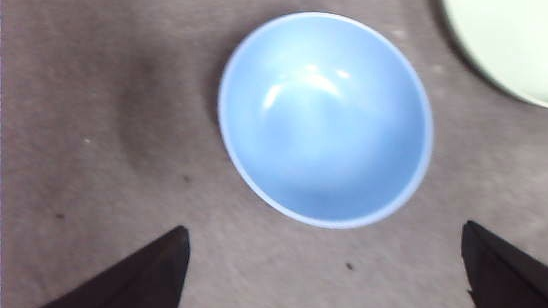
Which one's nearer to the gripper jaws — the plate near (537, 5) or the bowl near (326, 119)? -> The bowl.
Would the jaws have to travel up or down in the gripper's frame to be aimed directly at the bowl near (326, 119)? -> Down.
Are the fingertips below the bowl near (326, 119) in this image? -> Yes.
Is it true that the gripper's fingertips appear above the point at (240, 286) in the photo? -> Yes.
